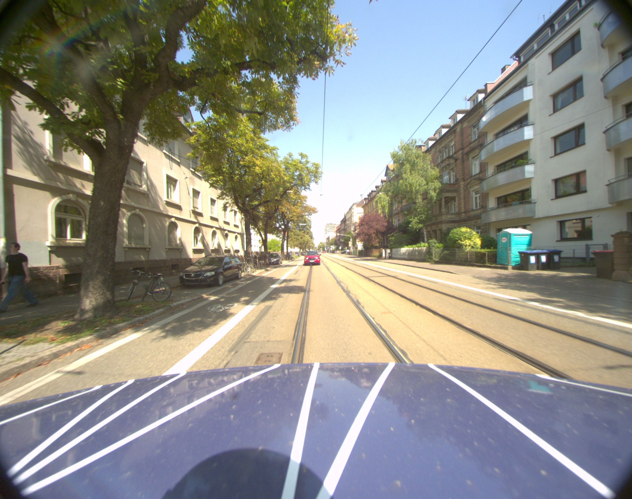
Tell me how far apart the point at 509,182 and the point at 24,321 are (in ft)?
86.9

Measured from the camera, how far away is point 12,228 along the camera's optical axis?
6.90 metres

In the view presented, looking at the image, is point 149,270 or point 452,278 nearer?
point 452,278

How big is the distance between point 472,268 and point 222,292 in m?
15.5

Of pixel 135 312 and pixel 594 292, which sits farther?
pixel 594 292

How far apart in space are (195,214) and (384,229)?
36852 millimetres

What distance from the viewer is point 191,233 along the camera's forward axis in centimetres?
1704

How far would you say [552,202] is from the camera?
49.6ft

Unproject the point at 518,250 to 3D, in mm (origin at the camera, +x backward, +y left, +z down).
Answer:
(-12832, -11652, -96)

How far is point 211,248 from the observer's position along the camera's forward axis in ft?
65.4

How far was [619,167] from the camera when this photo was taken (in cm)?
1193

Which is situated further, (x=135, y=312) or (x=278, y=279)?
(x=278, y=279)

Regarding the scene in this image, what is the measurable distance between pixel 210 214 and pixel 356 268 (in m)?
13.9

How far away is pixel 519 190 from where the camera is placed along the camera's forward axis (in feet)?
58.3

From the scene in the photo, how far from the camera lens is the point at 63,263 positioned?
828 centimetres

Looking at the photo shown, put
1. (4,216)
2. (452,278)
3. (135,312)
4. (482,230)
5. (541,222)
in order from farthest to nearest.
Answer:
(482,230), (541,222), (452,278), (4,216), (135,312)

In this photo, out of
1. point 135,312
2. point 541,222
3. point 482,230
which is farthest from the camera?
point 482,230

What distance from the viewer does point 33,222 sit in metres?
7.40

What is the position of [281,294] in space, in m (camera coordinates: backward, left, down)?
(-8.55, 1.40, 1.65)

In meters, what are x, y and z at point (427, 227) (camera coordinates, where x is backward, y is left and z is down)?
(-28.94, -14.39, -3.20)

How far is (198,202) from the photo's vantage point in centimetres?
1830

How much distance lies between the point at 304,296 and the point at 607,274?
11274mm

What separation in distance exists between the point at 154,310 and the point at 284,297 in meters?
3.95
